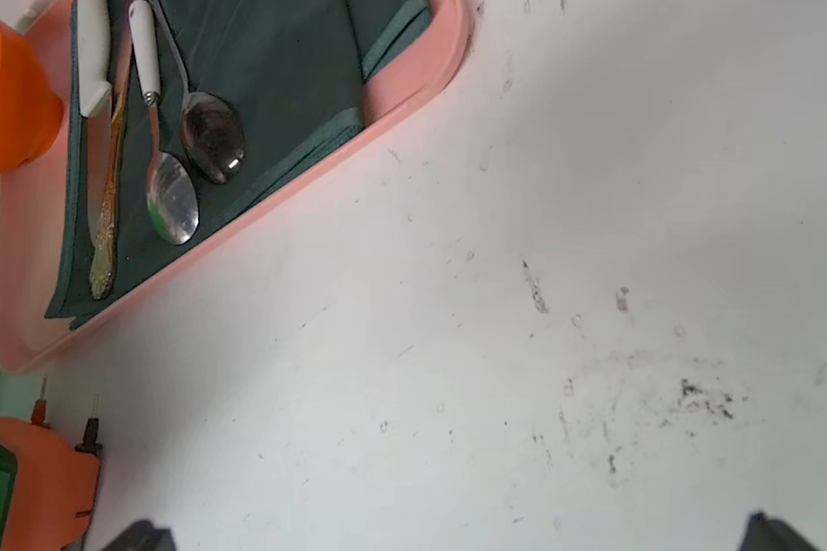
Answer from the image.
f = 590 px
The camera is 20.9 cm above the table.
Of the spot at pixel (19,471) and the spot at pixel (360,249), the spot at pixel (19,471) is higher.
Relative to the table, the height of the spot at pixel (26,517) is 3.8 cm.
